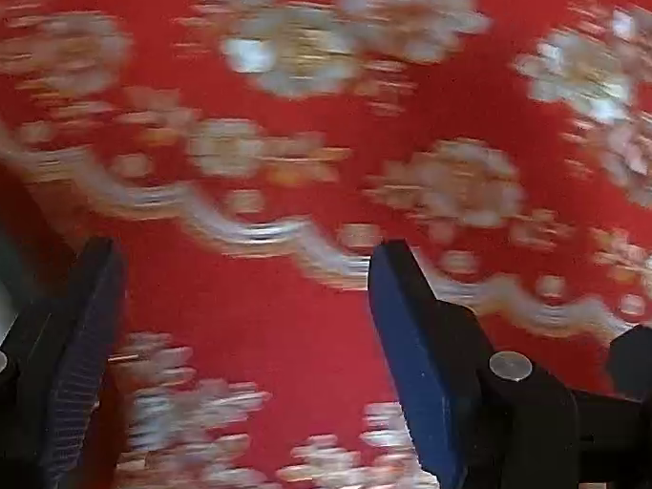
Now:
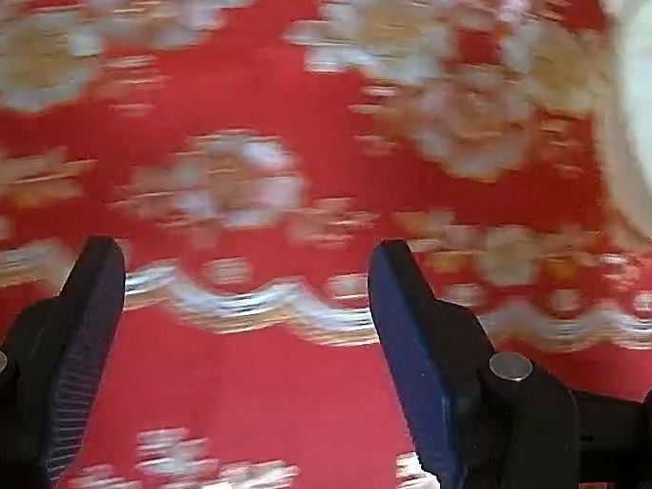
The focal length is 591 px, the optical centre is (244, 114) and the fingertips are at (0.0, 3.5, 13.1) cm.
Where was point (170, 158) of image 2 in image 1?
[417, 156]
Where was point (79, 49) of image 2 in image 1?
[335, 46]
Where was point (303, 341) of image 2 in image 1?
[518, 330]
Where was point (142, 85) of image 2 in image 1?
[394, 88]
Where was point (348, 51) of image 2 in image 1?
[559, 86]
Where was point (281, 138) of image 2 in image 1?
[506, 152]
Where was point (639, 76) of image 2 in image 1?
out of view
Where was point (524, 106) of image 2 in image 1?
out of view
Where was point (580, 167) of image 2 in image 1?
out of view
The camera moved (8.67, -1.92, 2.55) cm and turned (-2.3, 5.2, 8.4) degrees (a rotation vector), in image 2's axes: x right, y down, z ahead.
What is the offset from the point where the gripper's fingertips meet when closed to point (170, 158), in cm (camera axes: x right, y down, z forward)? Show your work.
Same point in image 1: (417, 156)
Lens distortion: small
Without the rotation = (417, 156) rotated by (2.3, -5.2, -8.4) degrees = (363, 110)
Disparity in x = 363 - 170 = 193 px
Pixels from centre = 363 - 244 = 119 px
Depth = (focal length * move right - pixels from centre * move ahead) / disparity = (591 * 8.67 - 119 * 2.55) / 193 = (5123.97 - 303.45) / 193 = 4820.52 / 193 = 25.0 cm
Right of the camera = (x - centre x) * depth / focal length = (170 - 244) * 25.0 / 591 = -3.1 cm
Down from the camera = (y - centre y) * depth / focal length = (158 - 114) * 25.0 / 591 = 1.9 cm
Offset = (right, down, depth) - fingertips = (-3.1, 1.9, 25.0) - (0.0, 3.5, 13.1) = (-3.1, -1.6, 11.9) cm
Between the fingers? no
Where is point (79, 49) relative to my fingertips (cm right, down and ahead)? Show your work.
Same point in image 1: (335, 46)
Lens distortion: small
Without the rotation = (335, 46) rotated by (2.3, -5.2, -8.4) degrees = (269, 14)
Disparity in x = 269 - 79 = 190 px
Pixels from centre = 269 - 244 = 25 px
Depth = (focal length * move right - pixels from centre * move ahead) / disparity = (591 * 8.67 - 25 * 2.55) / 190 = (5123.97 - 63.75) / 190 = 5060.22 / 190 = 26.6 cm
Right of the camera ~ -7.7 cm
Down from the camera ~ -3.0 cm
Offset = (right, down, depth) - fingertips = (-7.7, -3.0, 26.6) - (0.0, 3.5, 13.1) = (-7.7, -6.5, 13.5) cm
Between the fingers? no
